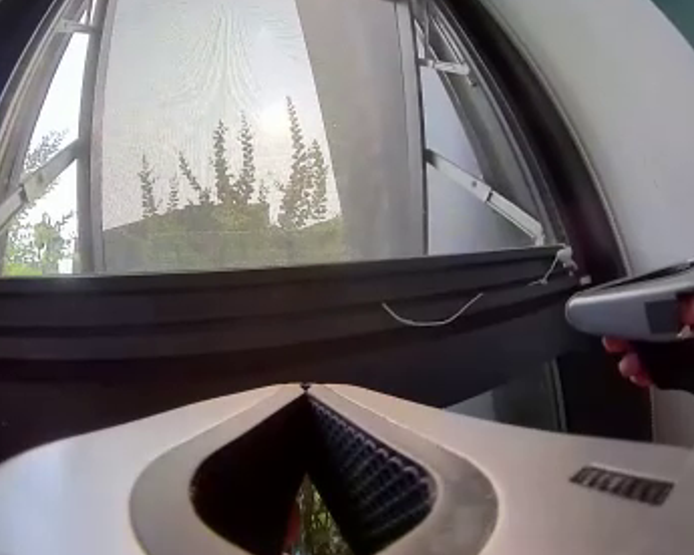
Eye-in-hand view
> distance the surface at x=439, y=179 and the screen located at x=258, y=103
~40 centimetres
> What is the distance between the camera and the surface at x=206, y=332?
~19 centimetres
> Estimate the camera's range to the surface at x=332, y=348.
~22 centimetres
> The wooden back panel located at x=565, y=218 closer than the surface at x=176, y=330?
no wooden back panel in view
